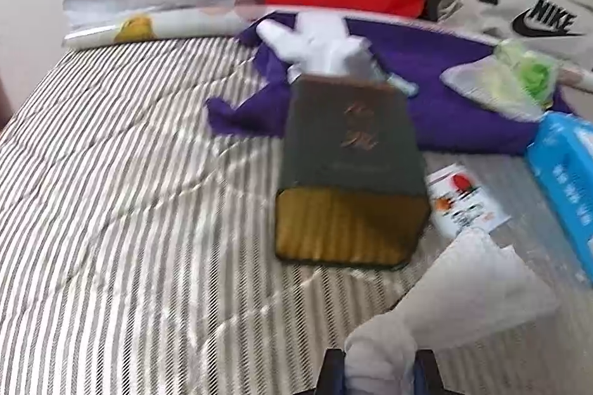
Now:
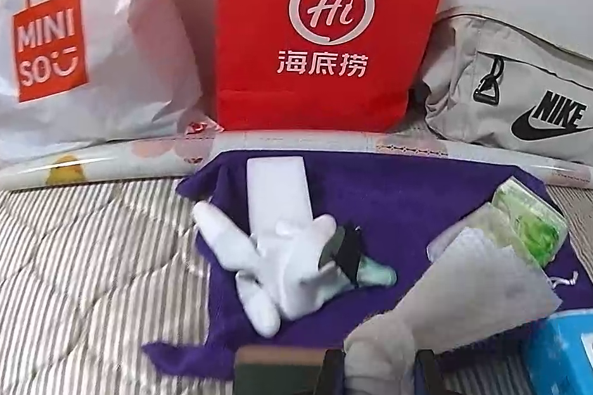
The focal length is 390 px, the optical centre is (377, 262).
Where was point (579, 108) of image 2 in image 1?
[569, 16]
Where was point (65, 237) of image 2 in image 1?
[131, 69]
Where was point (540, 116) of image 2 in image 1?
[534, 17]
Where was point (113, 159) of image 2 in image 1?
[181, 17]
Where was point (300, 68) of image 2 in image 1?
out of view
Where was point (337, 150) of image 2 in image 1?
[367, 19]
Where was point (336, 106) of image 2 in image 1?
out of view
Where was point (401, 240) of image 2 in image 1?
[420, 78]
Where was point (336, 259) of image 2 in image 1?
[371, 57]
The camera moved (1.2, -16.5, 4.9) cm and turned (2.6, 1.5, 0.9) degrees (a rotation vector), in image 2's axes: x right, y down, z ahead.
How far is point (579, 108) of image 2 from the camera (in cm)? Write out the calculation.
In image 1: (569, 16)
Lens distortion: too large to triangulate
Estimated depth ~ 45.5 cm
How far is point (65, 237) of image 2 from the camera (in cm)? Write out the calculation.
In image 1: (131, 69)
Lens distortion: too large to triangulate
Estimated depth ~ 27.1 cm
